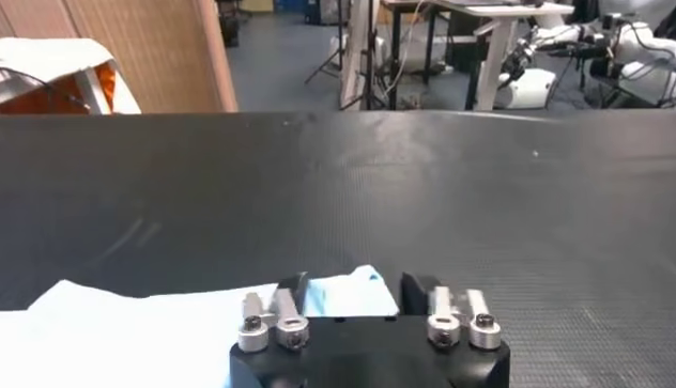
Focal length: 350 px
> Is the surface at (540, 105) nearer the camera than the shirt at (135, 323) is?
No
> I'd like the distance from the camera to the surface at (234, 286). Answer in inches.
About 9.1 in
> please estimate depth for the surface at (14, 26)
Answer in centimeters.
About 166.3 cm
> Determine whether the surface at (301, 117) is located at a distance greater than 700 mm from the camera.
No
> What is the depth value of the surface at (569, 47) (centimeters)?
About 109.8 cm
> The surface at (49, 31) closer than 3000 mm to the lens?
Yes
